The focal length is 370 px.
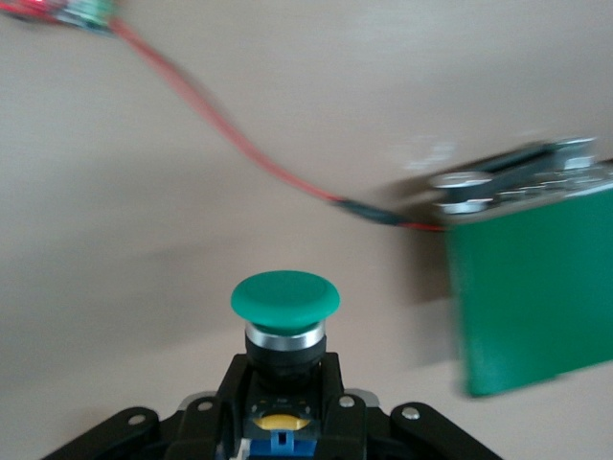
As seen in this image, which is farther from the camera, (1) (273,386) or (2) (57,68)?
(2) (57,68)

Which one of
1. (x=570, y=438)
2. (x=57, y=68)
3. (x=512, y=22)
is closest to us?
(x=57, y=68)

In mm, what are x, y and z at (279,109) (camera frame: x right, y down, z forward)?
(-22, -88, 264)

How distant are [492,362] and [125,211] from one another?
29.7 cm

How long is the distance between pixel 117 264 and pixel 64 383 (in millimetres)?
126

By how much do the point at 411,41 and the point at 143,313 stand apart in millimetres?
293

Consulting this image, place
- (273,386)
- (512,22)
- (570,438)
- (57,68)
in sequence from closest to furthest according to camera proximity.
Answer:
(273,386) → (57,68) → (512,22) → (570,438)

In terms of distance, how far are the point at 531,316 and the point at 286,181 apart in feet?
0.669

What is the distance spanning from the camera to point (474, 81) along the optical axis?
10.73 inches

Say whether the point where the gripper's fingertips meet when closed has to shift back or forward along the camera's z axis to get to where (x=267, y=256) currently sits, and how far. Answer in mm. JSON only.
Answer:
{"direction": "forward", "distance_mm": 136}

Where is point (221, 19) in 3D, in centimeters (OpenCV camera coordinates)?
(-5.7, -14.0, 24.0)

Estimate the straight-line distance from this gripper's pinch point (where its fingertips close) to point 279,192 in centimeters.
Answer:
15.3

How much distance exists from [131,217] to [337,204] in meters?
0.156

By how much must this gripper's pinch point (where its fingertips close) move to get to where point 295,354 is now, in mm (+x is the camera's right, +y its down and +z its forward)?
(6, -22, -39)

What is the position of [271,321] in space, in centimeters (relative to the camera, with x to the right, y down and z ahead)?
(-1.2, 2.9, 12.1)

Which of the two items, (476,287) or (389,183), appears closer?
(476,287)

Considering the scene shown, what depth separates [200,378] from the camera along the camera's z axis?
0.332 m

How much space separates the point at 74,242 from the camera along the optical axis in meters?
0.278

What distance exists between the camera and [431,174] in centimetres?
29.3

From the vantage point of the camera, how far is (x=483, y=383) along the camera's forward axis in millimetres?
284

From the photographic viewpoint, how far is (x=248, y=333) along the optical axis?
0.129m

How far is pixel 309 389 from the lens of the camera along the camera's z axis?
0.437 feet

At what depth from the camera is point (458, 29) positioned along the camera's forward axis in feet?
0.850

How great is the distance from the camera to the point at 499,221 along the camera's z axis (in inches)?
9.37

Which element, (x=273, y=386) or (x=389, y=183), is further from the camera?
(x=389, y=183)

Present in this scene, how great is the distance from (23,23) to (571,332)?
16.76 inches

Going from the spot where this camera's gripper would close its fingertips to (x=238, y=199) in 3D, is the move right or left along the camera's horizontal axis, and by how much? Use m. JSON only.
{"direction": "left", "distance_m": 0.044}
